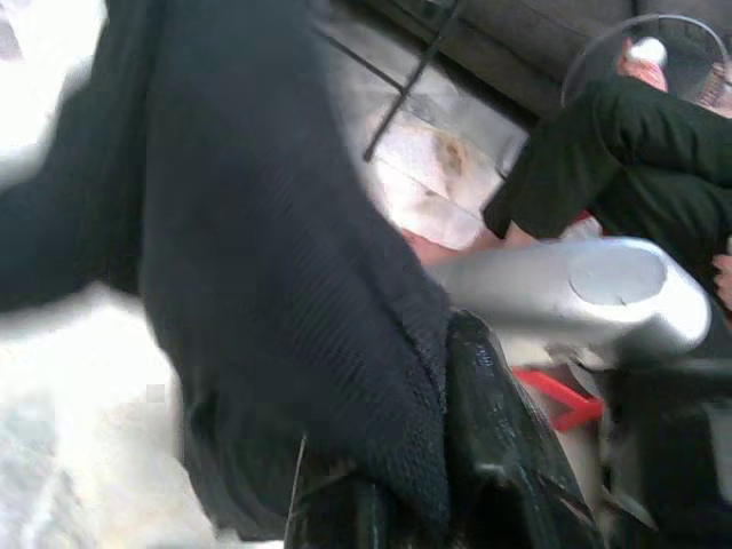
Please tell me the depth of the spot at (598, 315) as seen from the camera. The picture puts the spot at (598, 315) at a depth of 29.2cm.
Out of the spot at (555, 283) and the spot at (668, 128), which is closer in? In the depth comparison of the spot at (555, 283) and the spot at (668, 128), the closer one is the spot at (555, 283).
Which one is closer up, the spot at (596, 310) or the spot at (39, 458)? Looking at the spot at (596, 310) and the spot at (39, 458), the camera sits closer to the spot at (596, 310).
